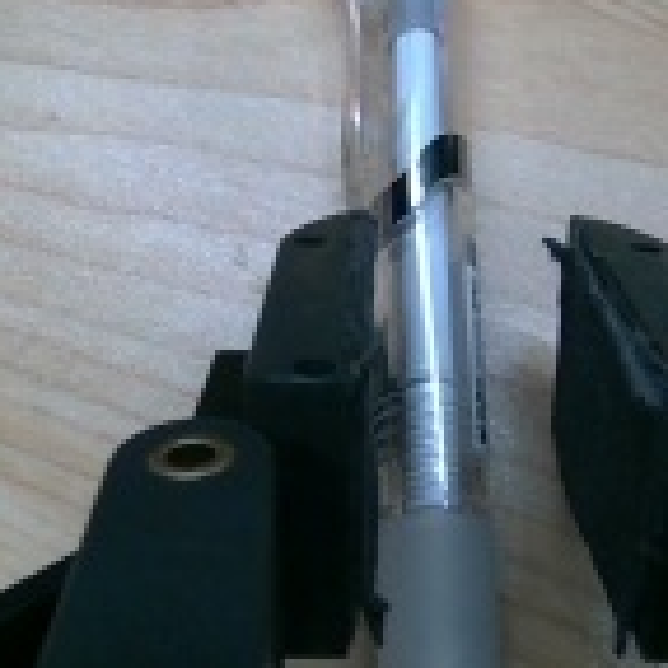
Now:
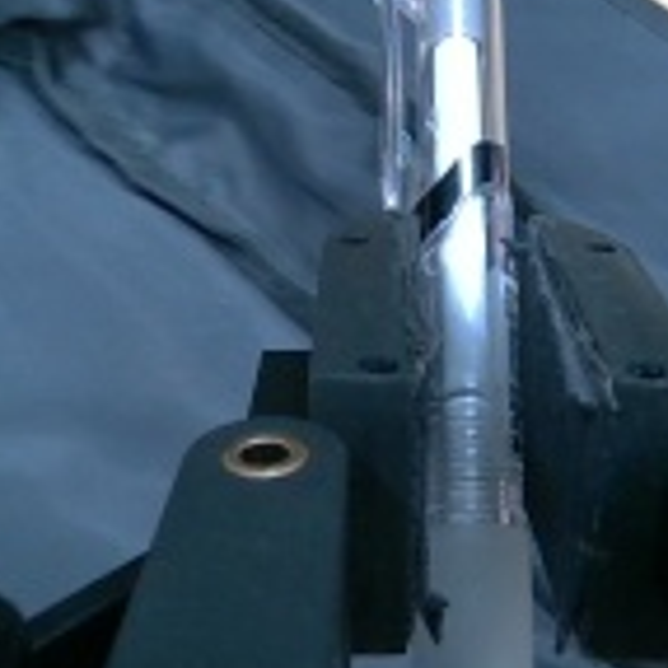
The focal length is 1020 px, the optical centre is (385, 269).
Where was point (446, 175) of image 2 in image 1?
moved
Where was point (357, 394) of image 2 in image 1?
on the gripper
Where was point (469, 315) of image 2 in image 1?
moved
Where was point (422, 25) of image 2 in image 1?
moved
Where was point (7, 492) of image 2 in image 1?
out of view
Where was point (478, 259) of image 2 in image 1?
moved
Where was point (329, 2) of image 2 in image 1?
out of view
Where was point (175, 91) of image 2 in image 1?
out of view
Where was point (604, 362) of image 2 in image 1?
on the gripper
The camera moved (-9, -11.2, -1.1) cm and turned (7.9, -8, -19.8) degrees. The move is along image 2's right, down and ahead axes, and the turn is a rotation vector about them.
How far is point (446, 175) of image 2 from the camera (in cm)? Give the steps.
Same point in image 1: it moved, so can't triangulate
Depth ~ 10.6 cm
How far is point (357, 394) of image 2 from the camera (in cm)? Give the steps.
Same point in image 1: it moves with the camera, so can't triangulate
Depth ~ 7.6 cm
